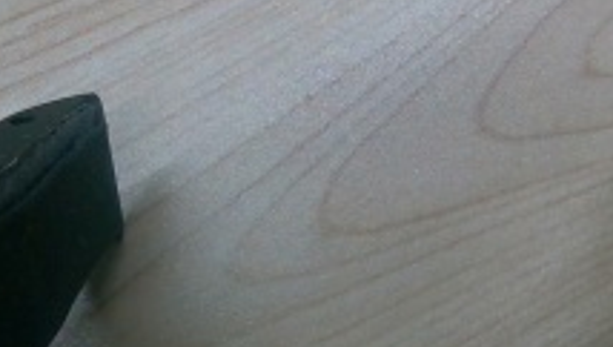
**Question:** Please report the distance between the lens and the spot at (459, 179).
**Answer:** 9.9 centimeters, roughly.

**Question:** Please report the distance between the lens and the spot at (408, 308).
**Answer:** 9.3 centimeters, roughly.

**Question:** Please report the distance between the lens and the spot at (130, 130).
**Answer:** 10.7 centimeters, roughly.

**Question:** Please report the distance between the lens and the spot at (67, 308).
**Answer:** 7.8 centimeters, roughly.

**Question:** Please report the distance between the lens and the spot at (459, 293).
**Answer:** 9.3 centimeters, roughly.

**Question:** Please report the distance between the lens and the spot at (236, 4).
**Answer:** 11.3 centimeters, roughly.

